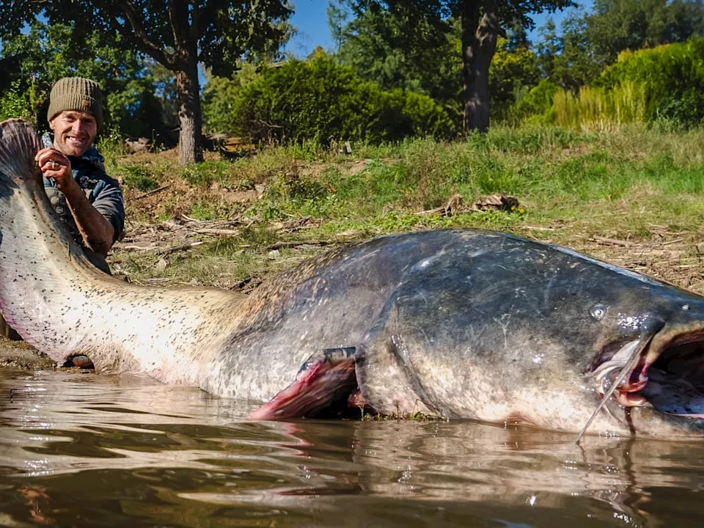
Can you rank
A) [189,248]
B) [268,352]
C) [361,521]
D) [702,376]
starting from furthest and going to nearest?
[189,248] → [268,352] → [702,376] → [361,521]

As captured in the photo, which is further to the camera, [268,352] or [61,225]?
[61,225]

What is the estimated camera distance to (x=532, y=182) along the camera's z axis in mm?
11346

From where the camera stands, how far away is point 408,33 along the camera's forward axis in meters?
22.2

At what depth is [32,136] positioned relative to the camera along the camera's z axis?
4327mm

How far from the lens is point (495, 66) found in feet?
124

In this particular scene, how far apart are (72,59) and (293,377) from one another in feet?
70.4

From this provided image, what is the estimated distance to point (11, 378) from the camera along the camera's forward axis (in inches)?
152

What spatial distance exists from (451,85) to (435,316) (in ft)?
105

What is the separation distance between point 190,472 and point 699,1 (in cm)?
6648

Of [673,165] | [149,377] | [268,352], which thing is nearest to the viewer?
[268,352]

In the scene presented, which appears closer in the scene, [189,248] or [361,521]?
[361,521]

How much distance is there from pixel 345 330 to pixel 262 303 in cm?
66

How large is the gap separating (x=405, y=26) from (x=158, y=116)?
25.4 feet

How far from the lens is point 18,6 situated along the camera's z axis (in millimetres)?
18334

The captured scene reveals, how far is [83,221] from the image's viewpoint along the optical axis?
4.52m

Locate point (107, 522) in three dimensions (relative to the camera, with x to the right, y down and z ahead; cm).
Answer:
(-43, 45, 144)

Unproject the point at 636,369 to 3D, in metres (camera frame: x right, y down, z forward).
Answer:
(0.84, 0.31, 2.40)

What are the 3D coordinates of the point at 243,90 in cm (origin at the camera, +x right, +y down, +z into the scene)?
(-254, -404, 1915)

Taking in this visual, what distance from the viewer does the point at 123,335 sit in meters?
4.13

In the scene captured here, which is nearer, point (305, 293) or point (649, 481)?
point (649, 481)

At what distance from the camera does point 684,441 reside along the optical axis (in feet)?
7.74

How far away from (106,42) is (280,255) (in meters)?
15.7
